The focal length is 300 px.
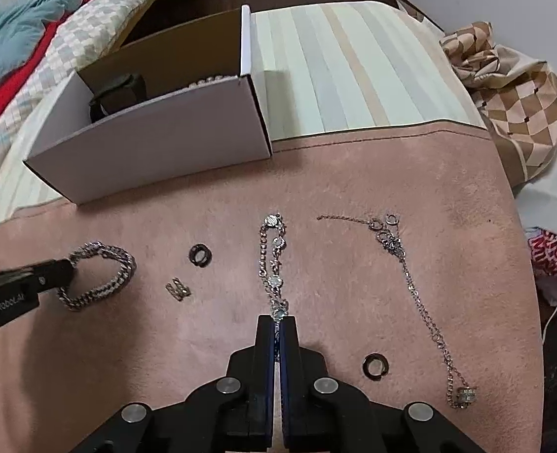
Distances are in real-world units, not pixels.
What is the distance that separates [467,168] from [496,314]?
0.102m

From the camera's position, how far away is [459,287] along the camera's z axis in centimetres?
14.7

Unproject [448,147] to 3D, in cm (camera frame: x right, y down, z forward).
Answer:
(12.3, -5.9, 19.1)

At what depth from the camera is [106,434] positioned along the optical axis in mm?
51

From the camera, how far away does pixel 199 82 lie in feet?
0.852

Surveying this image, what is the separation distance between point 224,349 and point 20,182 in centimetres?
33.9

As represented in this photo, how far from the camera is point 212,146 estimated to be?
19.3 centimetres

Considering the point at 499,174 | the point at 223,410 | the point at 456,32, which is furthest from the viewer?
the point at 456,32

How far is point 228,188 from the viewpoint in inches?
7.99

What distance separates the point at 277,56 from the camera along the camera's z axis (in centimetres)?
27.3

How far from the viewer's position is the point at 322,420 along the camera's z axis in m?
0.066

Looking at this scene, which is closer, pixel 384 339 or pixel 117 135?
pixel 384 339

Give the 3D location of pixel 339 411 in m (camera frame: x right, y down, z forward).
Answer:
(0.016, 0.046, 0.065)

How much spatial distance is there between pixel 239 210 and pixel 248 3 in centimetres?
180.2

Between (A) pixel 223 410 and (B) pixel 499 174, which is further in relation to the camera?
(B) pixel 499 174

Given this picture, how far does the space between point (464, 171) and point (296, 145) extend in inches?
4.74

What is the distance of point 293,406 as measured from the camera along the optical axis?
0.071 metres
